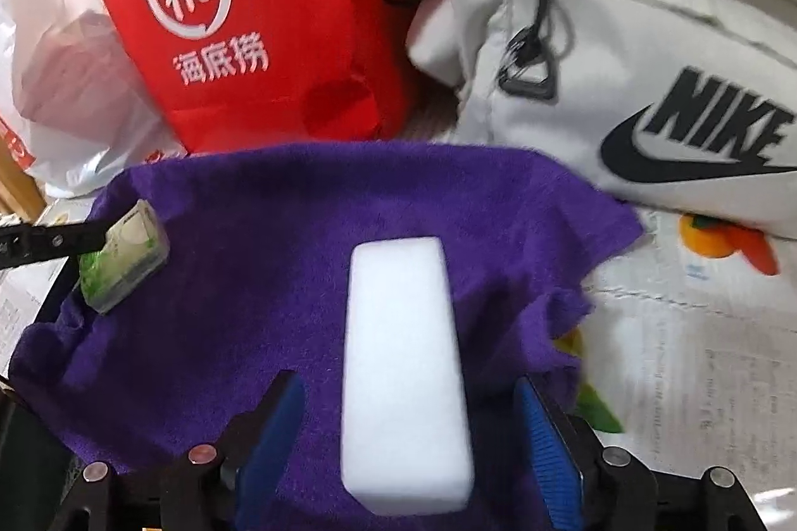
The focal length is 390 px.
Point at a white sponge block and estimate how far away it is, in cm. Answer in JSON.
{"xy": [427, 437], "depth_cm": 8.9}
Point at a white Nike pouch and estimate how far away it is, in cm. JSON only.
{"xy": [614, 42], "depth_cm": 14.3}
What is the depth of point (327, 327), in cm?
18.7
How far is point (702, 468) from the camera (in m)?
0.122
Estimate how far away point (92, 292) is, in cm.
20.1
